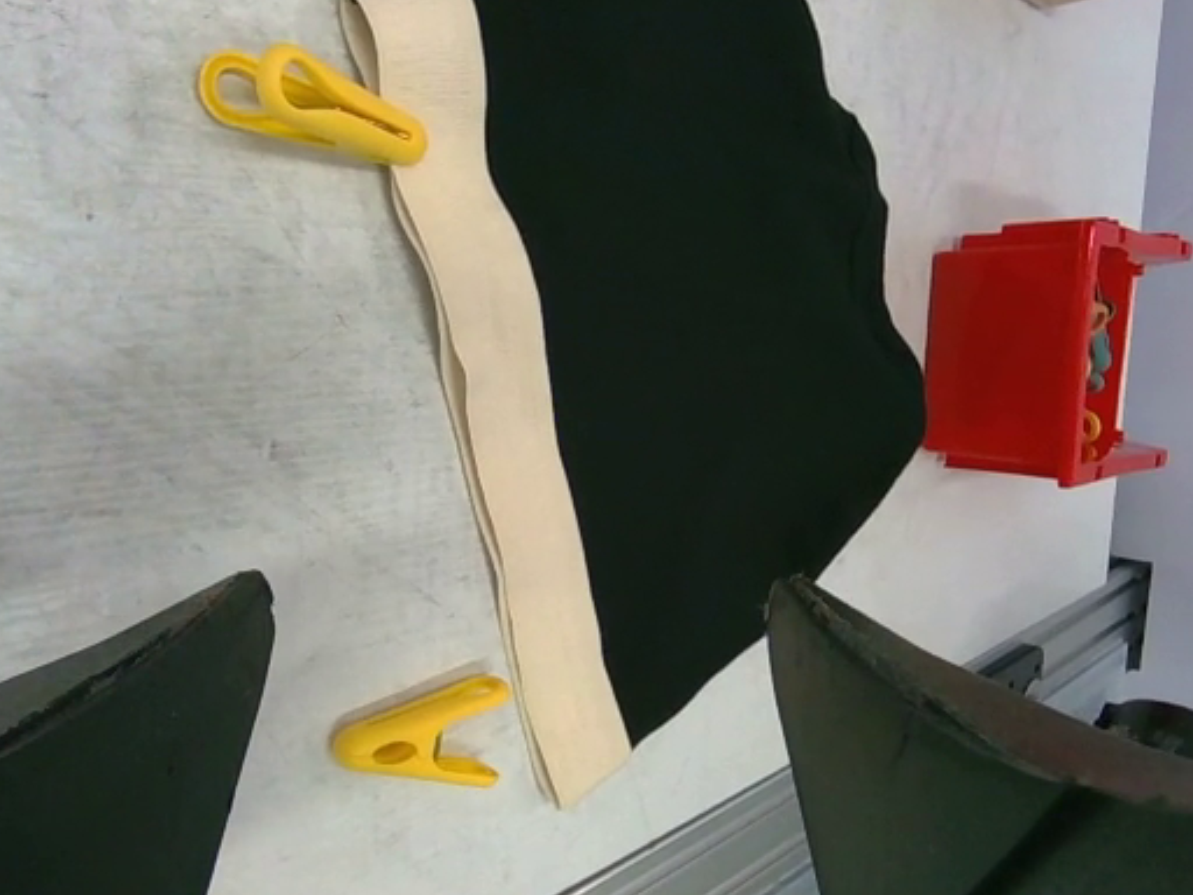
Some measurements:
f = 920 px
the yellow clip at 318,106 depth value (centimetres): 22.5
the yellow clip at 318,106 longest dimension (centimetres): 5.5
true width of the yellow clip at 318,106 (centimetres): 1.9
